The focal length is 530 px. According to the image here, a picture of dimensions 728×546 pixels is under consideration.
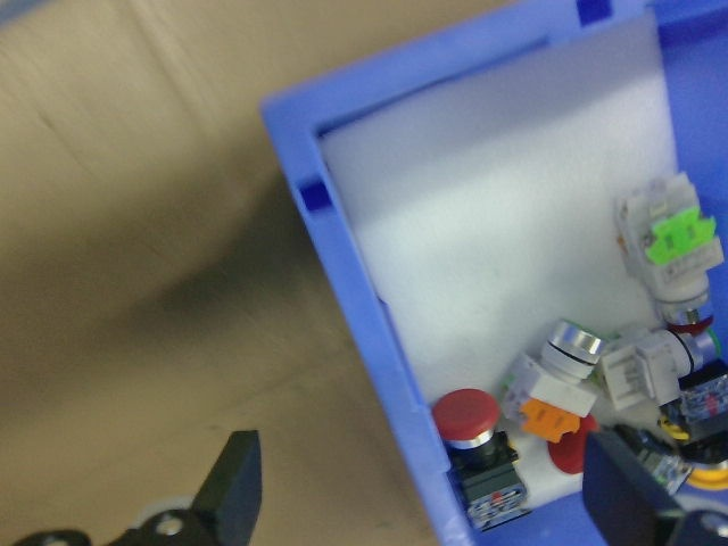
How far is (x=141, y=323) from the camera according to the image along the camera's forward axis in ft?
0.89

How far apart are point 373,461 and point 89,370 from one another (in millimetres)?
166

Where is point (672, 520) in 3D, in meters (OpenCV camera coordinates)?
(0.059, 0.048, 0.102)

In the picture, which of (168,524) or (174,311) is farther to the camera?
(174,311)

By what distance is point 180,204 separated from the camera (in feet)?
0.83

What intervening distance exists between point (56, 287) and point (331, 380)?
14.7 centimetres

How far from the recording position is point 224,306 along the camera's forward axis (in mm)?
273

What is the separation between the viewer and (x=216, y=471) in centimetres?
12.0

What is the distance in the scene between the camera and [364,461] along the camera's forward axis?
31.3cm

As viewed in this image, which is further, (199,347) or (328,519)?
(328,519)

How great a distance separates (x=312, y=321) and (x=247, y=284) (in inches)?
1.54

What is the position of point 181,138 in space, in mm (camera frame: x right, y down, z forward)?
(-87, -63, 243)

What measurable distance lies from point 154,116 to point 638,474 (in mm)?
231

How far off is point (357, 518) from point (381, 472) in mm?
36

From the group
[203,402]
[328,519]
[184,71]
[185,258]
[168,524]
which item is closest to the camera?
[168,524]

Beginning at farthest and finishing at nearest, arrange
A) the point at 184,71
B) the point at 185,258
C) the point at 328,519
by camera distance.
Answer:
1. the point at 328,519
2. the point at 185,258
3. the point at 184,71

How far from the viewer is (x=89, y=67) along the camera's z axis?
0.23 meters

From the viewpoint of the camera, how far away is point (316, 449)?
1.007ft

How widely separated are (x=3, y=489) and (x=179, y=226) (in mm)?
183

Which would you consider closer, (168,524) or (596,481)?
(168,524)

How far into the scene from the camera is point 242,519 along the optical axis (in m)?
0.13

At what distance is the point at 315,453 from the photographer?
30.8 centimetres

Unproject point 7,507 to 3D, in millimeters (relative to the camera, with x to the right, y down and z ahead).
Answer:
(-203, 132, 294)
